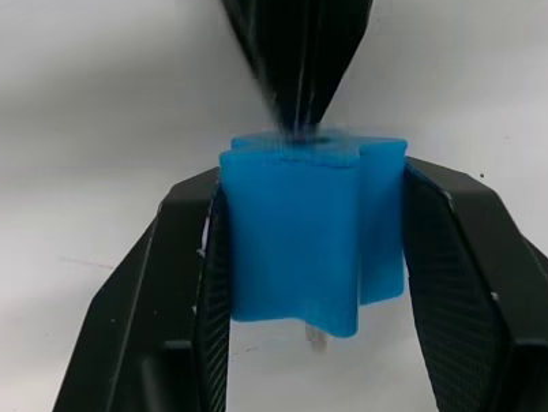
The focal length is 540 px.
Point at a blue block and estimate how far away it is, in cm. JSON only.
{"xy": [311, 233], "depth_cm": 8.2}
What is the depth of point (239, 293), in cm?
8.6
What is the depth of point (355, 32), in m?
0.082
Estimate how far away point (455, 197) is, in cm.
7.4
